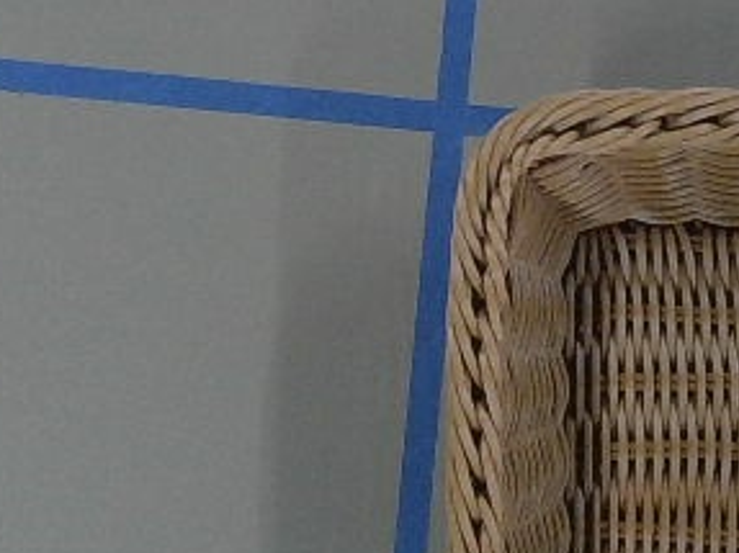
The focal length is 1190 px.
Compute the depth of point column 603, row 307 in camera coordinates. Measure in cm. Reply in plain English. Seen from the camera, point column 603, row 307 lies at a depth of 36.5 cm.
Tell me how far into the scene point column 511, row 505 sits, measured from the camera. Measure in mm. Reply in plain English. In camera coordinates, point column 511, row 505 has a depth of 331 mm.
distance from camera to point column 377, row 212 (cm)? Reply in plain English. Point column 377, row 212 lies at roughly 37.9 cm from the camera.
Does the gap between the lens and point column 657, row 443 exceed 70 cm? no
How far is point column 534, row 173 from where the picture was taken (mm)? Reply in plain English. Along the camera's viewing axis, point column 534, row 173 is 319 mm out.
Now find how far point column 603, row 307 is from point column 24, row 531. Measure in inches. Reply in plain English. The vector from point column 24, row 531 to point column 603, row 307 has a length of 7.5 in.
